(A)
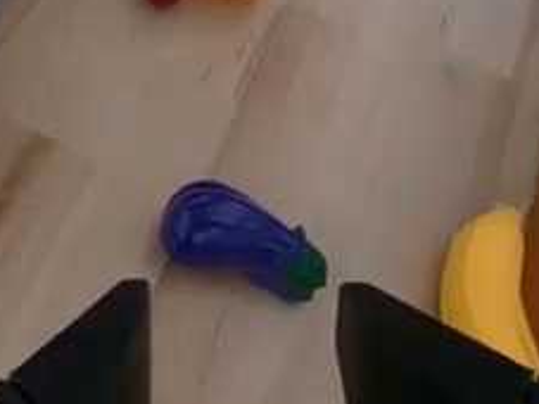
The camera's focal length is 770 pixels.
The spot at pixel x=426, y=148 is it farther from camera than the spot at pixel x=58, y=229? Yes
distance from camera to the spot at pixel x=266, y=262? 32.5 centimetres
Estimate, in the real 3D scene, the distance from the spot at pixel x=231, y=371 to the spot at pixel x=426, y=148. 15.9 centimetres
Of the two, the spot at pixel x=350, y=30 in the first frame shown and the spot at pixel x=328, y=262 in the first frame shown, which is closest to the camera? The spot at pixel x=328, y=262 in the first frame shown
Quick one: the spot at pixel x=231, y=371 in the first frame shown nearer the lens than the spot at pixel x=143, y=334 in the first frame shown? No
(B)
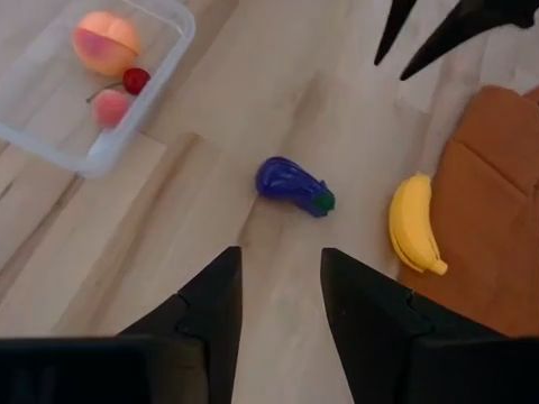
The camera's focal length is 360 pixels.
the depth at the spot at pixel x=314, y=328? 30.3 centimetres
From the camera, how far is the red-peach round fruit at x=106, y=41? 29.1 centimetres
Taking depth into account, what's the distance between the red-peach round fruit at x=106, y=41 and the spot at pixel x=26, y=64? 8.6 centimetres
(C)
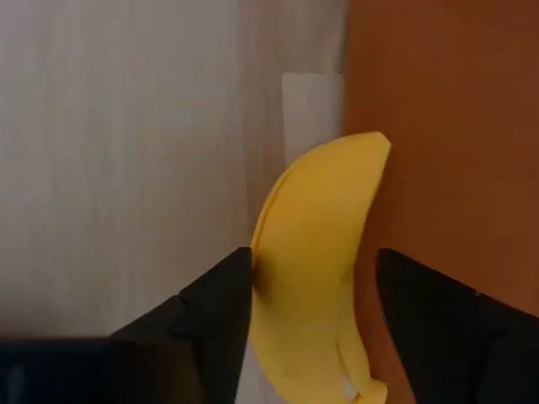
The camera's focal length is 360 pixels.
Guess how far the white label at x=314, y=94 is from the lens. 12.5 centimetres
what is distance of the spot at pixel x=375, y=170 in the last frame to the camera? 11.1 centimetres
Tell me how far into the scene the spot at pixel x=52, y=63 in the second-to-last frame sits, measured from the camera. 31.9 centimetres
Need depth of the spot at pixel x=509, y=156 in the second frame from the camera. 41.2 centimetres
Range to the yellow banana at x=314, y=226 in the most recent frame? 10.2 centimetres
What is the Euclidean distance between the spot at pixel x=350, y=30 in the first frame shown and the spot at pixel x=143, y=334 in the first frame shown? 35.2 centimetres
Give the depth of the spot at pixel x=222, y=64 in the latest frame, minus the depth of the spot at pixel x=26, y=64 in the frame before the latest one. -19.3 centimetres
